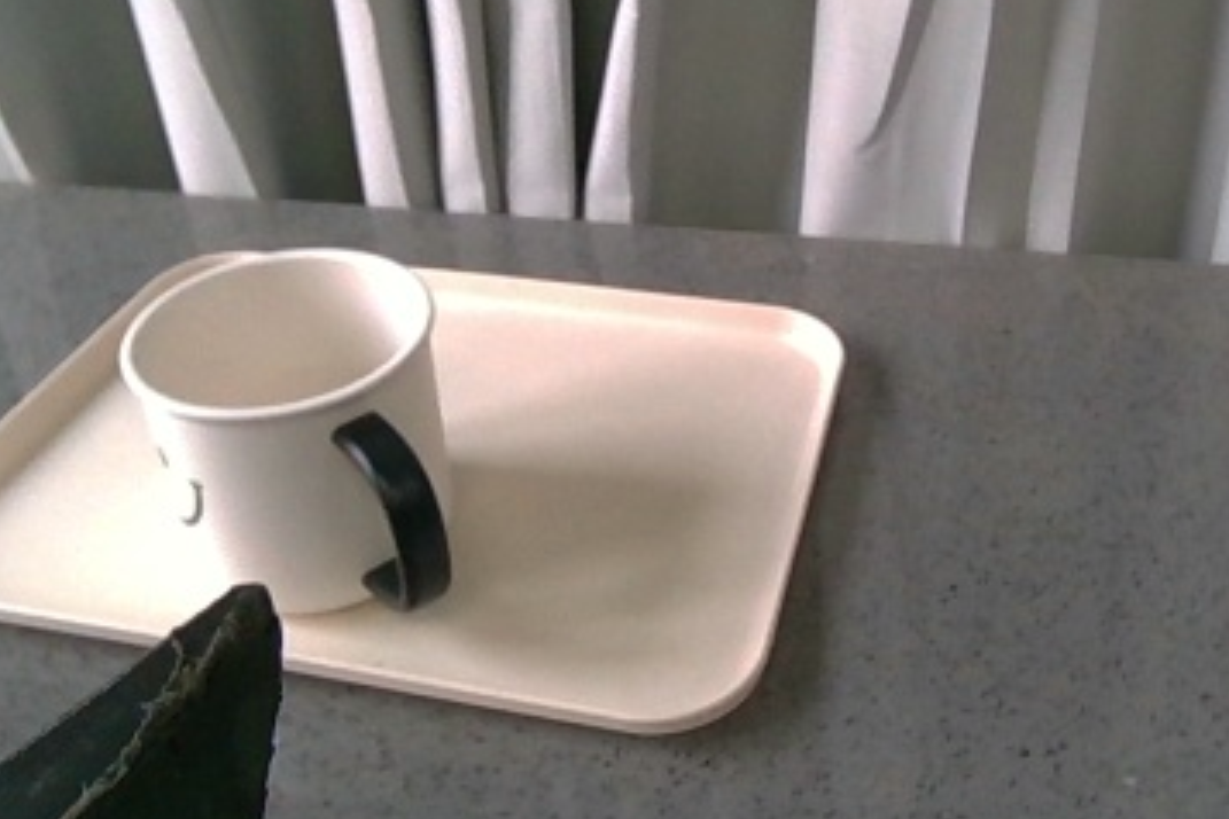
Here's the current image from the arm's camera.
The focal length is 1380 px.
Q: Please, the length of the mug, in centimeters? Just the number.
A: 11.7
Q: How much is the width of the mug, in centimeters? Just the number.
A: 8.2
